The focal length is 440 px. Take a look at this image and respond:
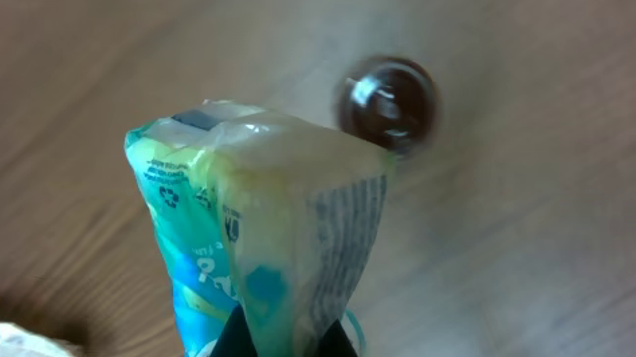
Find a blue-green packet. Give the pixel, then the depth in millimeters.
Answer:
[255, 222], 68 millimeters

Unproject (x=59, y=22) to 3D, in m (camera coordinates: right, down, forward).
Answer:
(-0.232, -0.141, 0.376)

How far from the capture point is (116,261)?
1.335 feet

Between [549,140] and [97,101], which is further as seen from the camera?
[97,101]

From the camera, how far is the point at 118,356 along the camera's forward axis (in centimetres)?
42.4

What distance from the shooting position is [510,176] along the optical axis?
345 millimetres

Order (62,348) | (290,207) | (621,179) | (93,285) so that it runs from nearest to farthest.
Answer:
1. (290,207)
2. (621,179)
3. (62,348)
4. (93,285)

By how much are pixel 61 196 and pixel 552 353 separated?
1.495 ft

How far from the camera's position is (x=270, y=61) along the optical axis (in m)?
0.356

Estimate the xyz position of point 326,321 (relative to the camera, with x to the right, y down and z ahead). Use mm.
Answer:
(1, 26, 81)

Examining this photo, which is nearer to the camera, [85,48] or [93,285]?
[85,48]

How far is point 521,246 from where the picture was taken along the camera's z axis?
13.88 inches

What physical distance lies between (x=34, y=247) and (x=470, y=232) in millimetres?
409

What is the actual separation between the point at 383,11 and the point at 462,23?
60 millimetres

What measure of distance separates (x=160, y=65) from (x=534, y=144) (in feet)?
1.023

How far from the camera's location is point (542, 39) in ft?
1.067

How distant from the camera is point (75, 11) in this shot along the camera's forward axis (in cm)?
37.2

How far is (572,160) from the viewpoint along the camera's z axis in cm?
33.6
